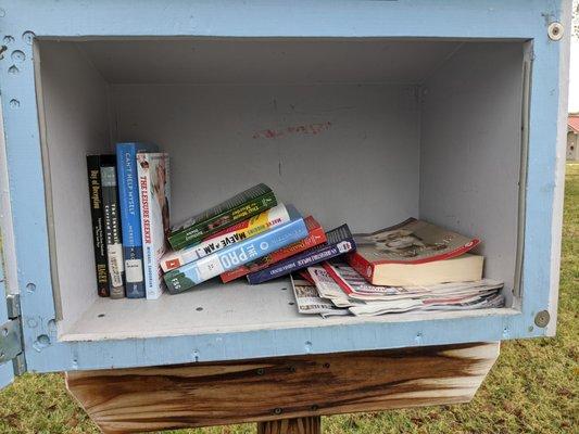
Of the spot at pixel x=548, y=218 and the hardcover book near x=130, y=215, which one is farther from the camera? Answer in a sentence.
Comparing how far the hardcover book near x=130, y=215 and the spot at pixel x=548, y=218 are from the camera, the farther is the hardcover book near x=130, y=215.
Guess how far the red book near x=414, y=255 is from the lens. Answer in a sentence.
In this image, the depth of the red book near x=414, y=255 is roughly 38.4 inches.
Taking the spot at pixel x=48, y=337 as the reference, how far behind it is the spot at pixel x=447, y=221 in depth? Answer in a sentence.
Depth-wise, the spot at pixel x=447, y=221 exceeds the spot at pixel x=48, y=337 by 12.2 inches.
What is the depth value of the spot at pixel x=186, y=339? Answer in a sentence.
The distance from the camera to the spot at pixel x=186, y=339 is 31.2 inches.
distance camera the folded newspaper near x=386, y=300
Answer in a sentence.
The distance from the camera to the folded newspaper near x=386, y=300 is 34.0 inches.
